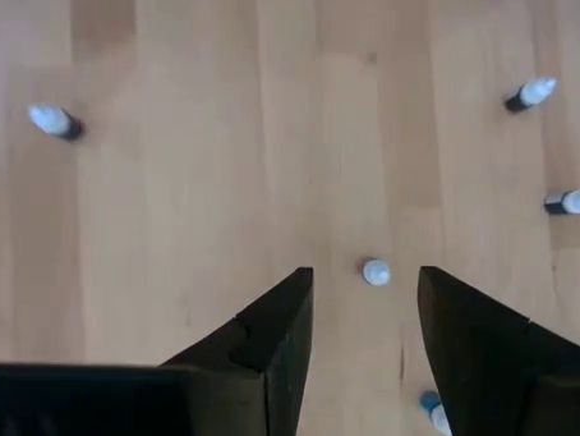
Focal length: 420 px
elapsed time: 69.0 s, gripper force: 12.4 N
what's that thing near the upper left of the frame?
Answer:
It's a small dark item with a white, tapered top, possibly a little bottle.
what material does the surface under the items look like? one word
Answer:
Wood
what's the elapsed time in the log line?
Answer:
69.0 s
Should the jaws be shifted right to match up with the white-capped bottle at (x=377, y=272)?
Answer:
yes
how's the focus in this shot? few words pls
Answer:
Soft, a bit blurry
